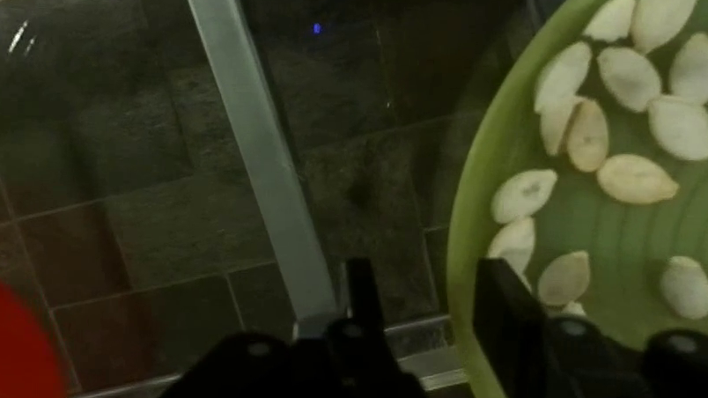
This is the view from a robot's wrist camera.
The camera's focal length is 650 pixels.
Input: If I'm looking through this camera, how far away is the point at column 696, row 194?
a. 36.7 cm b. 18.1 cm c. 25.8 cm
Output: b
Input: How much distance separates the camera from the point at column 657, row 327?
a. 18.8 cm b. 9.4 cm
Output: a
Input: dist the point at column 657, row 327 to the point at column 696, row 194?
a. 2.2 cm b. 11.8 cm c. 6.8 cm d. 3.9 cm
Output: d
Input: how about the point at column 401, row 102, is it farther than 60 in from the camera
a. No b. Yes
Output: a
